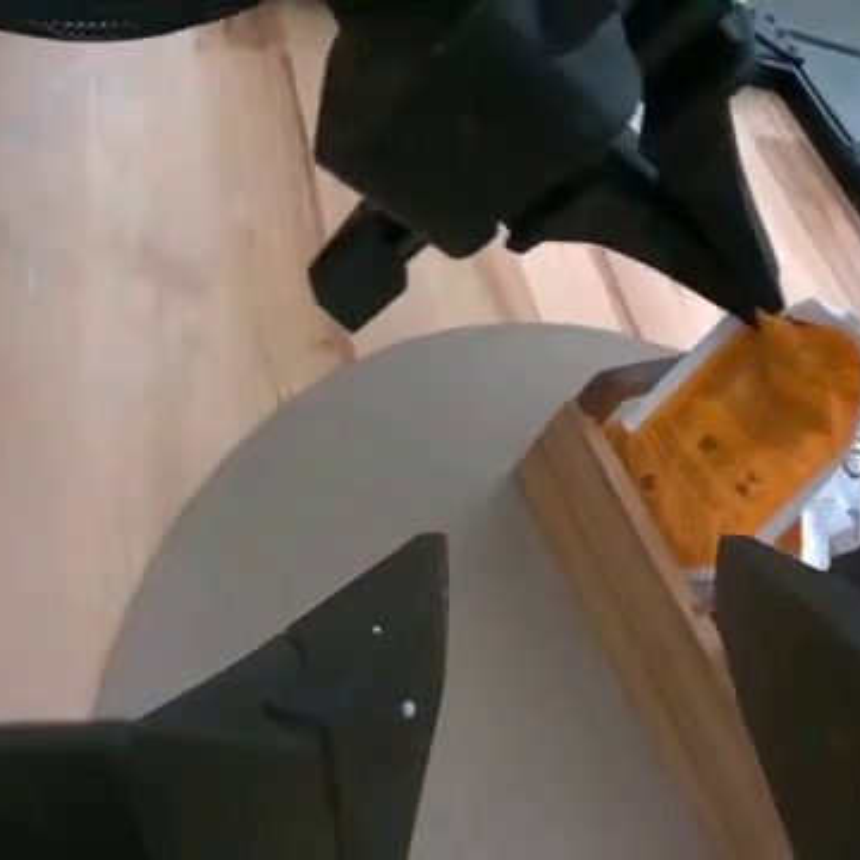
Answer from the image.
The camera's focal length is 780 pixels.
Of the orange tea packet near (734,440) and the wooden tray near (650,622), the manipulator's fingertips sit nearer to the orange tea packet.
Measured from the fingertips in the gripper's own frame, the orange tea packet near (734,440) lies 5.0 cm to the right, 2.3 cm down and 11.0 cm forward.
